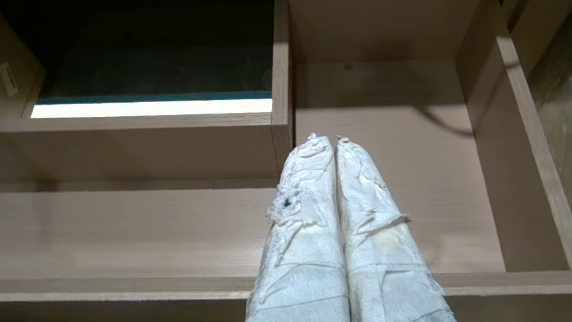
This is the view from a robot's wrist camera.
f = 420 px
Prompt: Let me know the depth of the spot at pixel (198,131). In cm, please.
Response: It's about 45.6 centimetres away.

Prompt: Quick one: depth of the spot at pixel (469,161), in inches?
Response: Roughly 21.1 inches.

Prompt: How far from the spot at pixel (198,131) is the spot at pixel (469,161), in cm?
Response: Somewhere around 34.5 centimetres.

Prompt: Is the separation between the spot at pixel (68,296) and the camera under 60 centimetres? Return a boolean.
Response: true

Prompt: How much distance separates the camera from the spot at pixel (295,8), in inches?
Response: It's 21.6 inches away.

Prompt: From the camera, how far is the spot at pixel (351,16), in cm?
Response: The spot at pixel (351,16) sits about 55.7 centimetres away.

